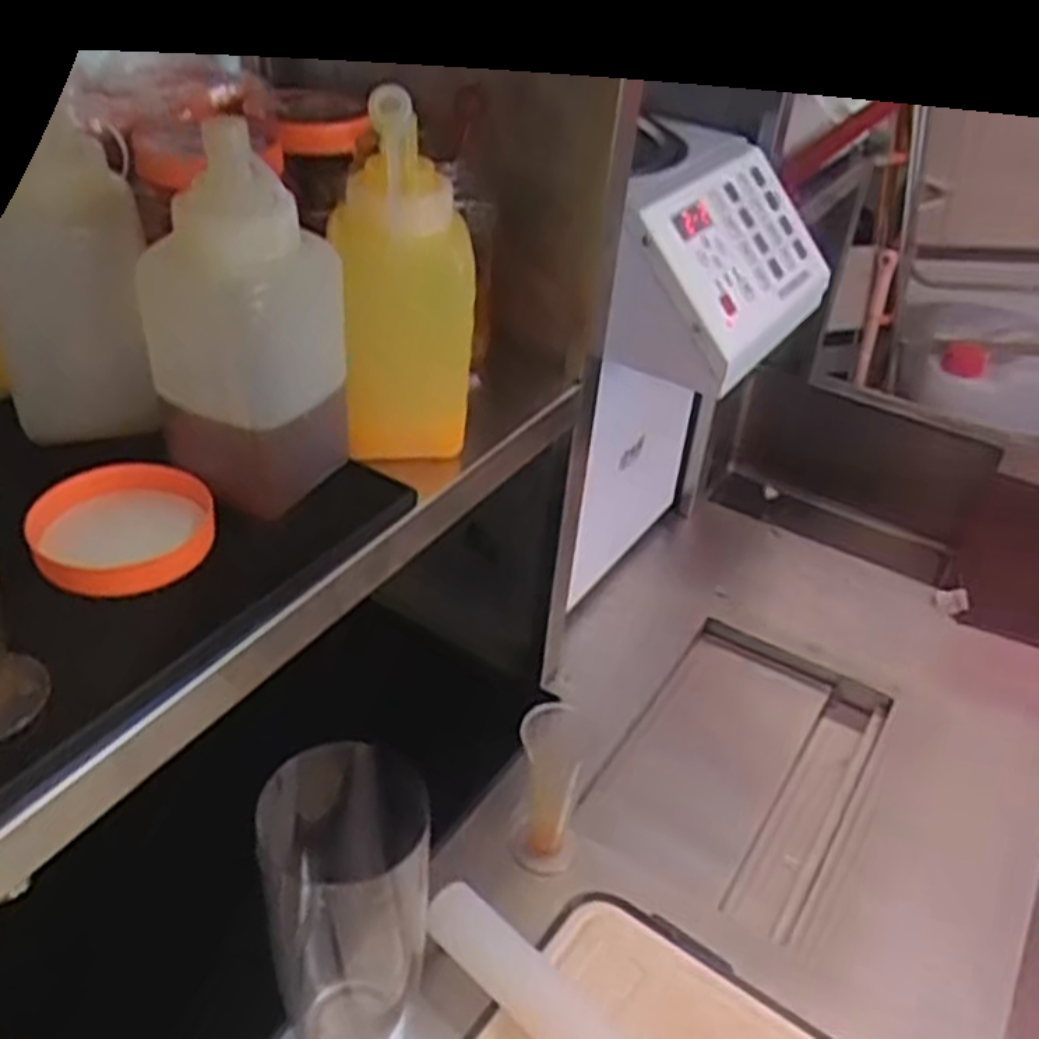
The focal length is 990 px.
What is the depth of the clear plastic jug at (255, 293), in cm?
49.2
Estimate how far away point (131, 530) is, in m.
0.477
